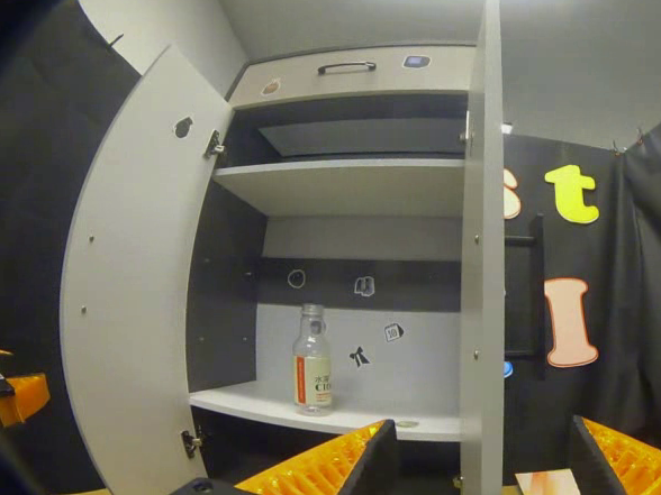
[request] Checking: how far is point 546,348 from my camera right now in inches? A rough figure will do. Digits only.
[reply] 32
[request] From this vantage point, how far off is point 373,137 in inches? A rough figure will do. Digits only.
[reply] 34
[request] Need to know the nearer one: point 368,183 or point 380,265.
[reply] point 368,183
